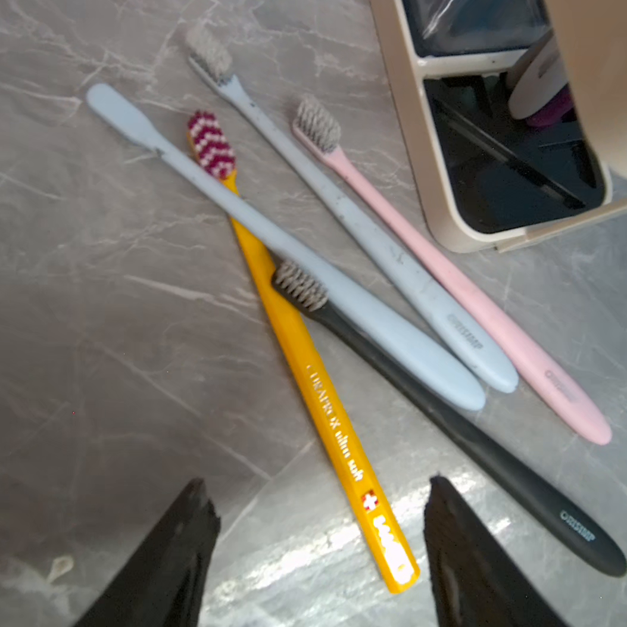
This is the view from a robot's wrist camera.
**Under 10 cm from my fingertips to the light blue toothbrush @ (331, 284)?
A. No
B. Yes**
B

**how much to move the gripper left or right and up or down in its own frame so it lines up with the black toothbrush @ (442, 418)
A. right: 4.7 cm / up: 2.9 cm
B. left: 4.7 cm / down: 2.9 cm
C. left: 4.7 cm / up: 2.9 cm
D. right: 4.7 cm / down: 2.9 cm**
D

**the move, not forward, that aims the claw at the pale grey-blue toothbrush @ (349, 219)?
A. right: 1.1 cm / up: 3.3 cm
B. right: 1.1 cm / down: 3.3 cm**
A

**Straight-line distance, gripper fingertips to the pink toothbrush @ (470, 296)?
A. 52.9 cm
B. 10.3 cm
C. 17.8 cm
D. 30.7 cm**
B

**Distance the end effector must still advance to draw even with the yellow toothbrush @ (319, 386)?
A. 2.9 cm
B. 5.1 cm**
B

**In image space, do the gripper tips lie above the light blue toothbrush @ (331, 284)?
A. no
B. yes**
A

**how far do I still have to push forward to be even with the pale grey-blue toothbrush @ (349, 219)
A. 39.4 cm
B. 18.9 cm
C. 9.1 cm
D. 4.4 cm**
C

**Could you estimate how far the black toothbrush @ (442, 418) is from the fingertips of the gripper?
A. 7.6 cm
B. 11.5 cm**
A

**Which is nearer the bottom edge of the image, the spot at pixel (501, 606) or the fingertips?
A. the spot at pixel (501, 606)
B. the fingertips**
A

